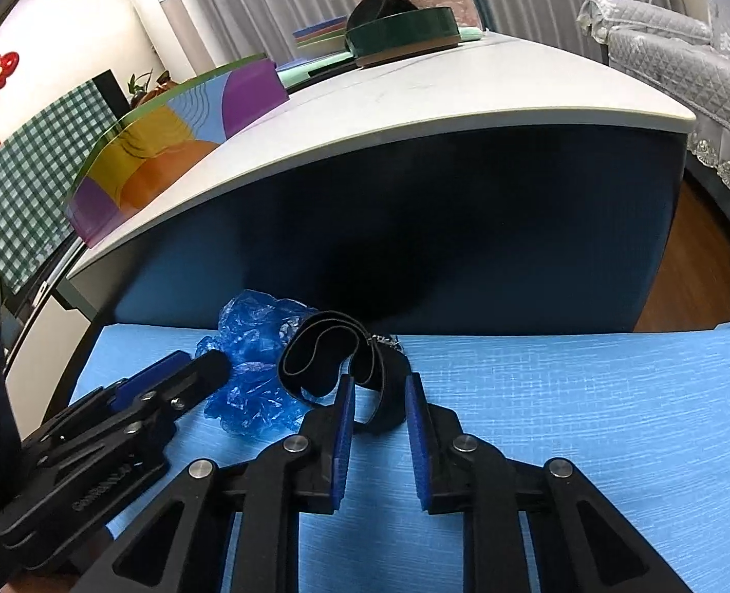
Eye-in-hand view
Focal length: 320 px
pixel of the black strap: (328, 356)
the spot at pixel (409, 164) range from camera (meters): 0.09
